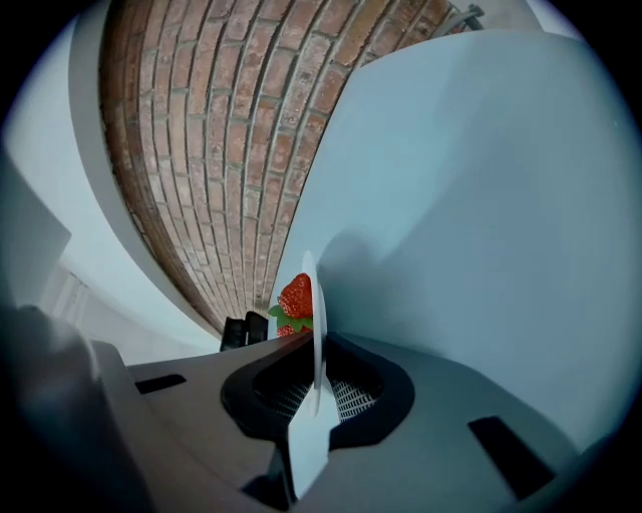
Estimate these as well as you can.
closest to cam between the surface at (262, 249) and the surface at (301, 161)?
The surface at (301, 161)

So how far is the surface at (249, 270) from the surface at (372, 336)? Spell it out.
Seven hundred forty-seven millimetres

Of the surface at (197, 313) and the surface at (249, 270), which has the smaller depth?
The surface at (249, 270)

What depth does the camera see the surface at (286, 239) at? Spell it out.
Five hundred eighty-three millimetres

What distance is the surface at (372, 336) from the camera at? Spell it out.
Eighty-eight millimetres

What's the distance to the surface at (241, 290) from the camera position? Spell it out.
Eight hundred eighty millimetres

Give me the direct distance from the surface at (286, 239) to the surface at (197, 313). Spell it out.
One thousand two hundred sixty-five millimetres

